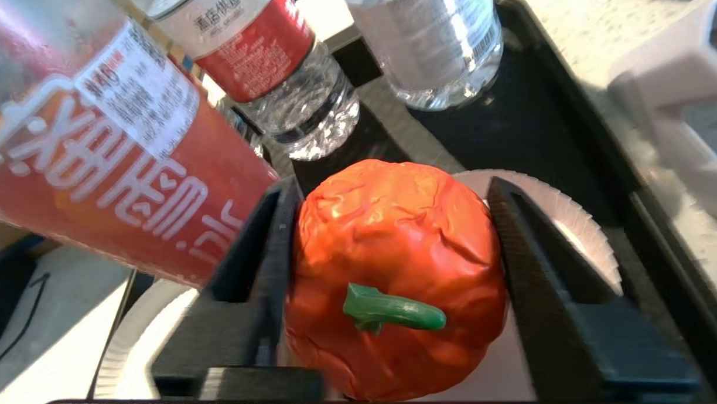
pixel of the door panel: No door panel in view.
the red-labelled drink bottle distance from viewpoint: 10.6 cm.
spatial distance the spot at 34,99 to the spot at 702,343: 19.7 cm.
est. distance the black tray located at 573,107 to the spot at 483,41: 5.7 cm.
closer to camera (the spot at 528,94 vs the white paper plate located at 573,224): The white paper plate located at 573,224.
